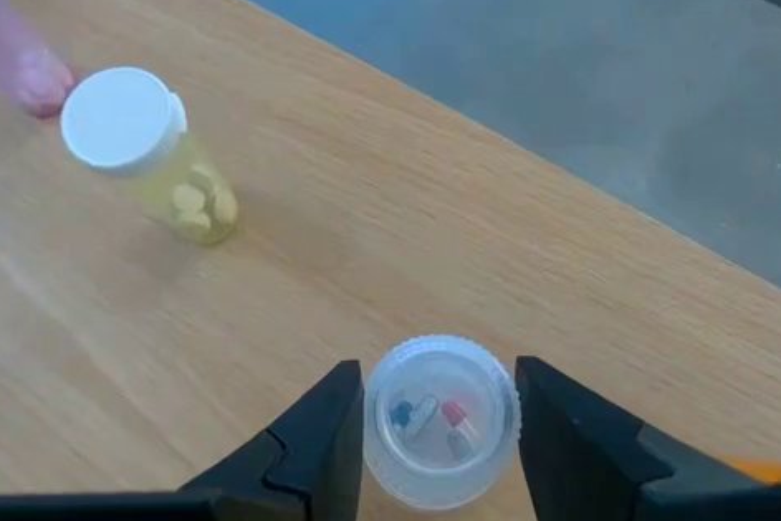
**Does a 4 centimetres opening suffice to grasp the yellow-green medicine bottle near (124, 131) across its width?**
yes

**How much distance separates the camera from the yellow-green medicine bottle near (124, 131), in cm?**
12.3 centimetres

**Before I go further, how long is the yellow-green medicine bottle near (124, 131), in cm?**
6.1 centimetres

